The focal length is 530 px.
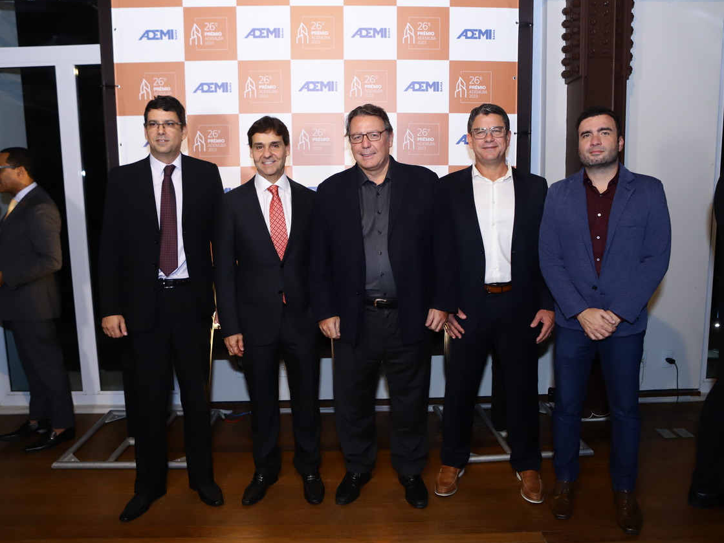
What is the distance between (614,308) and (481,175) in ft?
2.75

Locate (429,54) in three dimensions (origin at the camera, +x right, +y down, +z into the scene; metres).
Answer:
(0.41, -1.31, 3.18)

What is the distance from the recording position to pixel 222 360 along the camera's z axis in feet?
12.2

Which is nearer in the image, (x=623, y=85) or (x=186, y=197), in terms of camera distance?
(x=186, y=197)

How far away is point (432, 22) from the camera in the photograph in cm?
316

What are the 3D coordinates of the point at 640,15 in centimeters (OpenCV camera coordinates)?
(180, -166, 339)

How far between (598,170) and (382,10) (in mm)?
1675

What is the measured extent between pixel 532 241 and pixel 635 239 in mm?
428

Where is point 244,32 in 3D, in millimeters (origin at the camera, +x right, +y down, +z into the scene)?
(-695, -1421, 3148)

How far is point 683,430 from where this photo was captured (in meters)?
3.23

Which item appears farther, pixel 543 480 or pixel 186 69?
pixel 186 69

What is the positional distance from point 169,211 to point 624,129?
2.78 metres

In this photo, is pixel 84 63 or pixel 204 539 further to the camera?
pixel 84 63

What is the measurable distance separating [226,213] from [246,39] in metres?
1.33

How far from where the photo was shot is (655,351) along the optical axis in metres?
3.67

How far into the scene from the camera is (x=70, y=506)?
2.57 m

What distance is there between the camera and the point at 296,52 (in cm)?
317

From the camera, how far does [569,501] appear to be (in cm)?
236

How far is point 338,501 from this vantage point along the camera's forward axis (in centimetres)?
251

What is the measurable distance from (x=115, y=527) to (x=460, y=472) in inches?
64.1

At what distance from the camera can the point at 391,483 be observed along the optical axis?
8.85 ft
